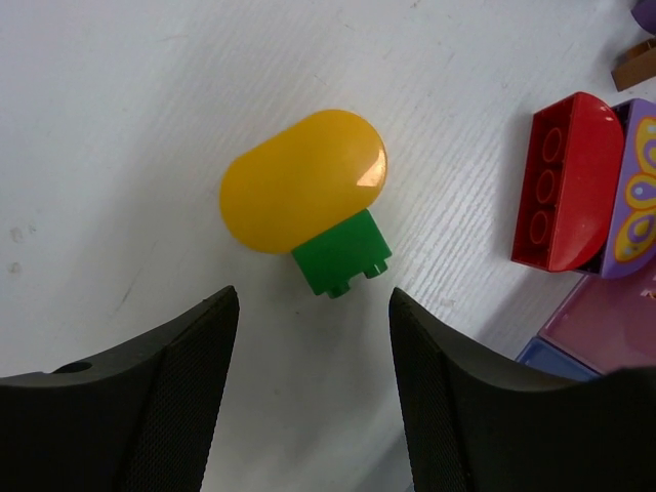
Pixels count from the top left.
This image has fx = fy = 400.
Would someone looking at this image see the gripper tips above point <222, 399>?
Yes.

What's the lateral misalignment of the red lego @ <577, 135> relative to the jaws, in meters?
Right: 0.093 meters.

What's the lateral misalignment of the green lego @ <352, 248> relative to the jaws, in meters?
Right: 0.015 meters.

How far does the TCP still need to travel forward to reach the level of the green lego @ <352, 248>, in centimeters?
1.1 centimeters.

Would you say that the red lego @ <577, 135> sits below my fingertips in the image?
No.

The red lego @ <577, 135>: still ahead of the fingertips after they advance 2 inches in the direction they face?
No.

